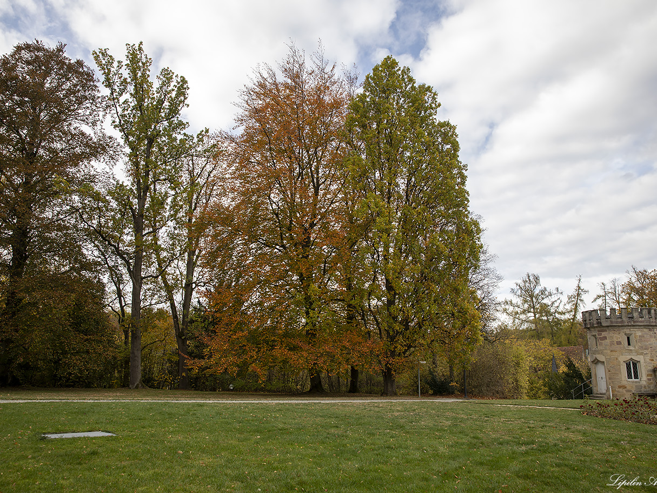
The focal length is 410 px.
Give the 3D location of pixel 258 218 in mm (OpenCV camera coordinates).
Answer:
(-3602, -1426, 20989)

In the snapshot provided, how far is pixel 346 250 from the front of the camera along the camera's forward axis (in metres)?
20.3

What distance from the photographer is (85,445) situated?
6.41m

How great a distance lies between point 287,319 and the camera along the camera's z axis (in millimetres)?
19283

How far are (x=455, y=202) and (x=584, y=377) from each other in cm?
1401

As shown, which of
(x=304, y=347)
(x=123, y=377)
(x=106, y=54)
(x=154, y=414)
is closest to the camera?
(x=154, y=414)

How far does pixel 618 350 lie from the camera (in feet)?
65.4

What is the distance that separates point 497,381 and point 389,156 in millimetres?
16057

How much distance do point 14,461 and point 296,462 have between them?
3896 millimetres

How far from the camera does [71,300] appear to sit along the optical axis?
58.2ft

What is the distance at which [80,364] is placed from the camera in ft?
65.2

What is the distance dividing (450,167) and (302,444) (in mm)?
16950

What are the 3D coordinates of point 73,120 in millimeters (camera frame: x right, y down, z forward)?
(-13184, -6496, 20980)

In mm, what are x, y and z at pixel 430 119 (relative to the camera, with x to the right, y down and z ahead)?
(5535, -6896, 22228)

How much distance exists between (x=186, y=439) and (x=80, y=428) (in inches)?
83.5

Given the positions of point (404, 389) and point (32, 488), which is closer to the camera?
point (32, 488)

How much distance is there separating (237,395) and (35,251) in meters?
11.6

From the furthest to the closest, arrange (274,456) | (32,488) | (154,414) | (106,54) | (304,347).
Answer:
(106,54) → (304,347) → (154,414) → (274,456) → (32,488)

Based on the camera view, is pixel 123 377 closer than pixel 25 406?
No

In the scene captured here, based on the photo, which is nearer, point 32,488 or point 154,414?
point 32,488

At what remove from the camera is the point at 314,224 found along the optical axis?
21.0 meters

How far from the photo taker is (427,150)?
71.0 ft

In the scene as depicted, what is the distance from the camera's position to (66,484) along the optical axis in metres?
4.89
